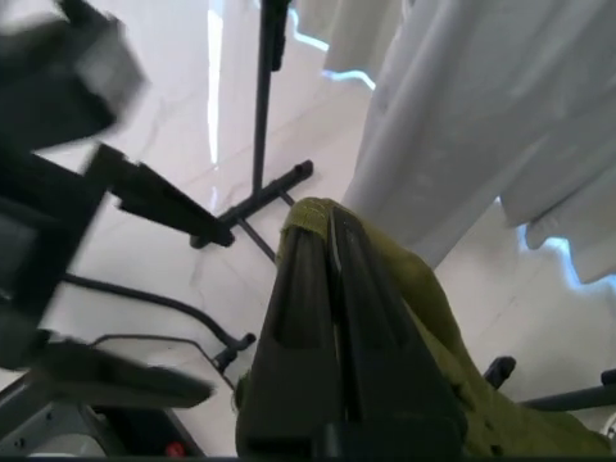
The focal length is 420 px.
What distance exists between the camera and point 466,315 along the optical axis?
3.490ft

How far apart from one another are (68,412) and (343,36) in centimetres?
123.4

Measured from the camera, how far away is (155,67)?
130.7 centimetres

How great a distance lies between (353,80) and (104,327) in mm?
1066

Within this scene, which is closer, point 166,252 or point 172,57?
point 166,252

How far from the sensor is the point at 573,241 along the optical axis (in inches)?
45.17

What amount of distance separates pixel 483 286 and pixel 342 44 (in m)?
0.842

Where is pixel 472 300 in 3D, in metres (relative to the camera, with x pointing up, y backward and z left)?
(-0.179, -1.084, -0.419)

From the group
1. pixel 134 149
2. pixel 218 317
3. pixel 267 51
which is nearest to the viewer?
pixel 267 51

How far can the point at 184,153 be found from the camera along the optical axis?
1.165m

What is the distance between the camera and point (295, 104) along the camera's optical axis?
132.4 centimetres

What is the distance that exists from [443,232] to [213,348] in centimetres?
57.3

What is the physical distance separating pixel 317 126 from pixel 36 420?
1069 millimetres

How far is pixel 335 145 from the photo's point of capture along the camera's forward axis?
1.267m

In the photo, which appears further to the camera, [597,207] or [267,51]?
[597,207]

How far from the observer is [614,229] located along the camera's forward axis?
3.394 feet

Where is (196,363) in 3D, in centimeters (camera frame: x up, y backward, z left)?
(-22.1, -68.5, 18.7)

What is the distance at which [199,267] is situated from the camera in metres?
1.009

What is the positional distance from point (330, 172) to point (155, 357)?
2.397ft

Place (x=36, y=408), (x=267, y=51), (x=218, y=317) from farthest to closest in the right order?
(x=218, y=317), (x=267, y=51), (x=36, y=408)

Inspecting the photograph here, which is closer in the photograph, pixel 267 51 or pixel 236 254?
pixel 267 51

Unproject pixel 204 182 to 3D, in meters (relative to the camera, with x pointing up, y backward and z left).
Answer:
(0.132, -1.127, 0.285)

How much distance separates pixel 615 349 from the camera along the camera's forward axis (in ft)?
3.533
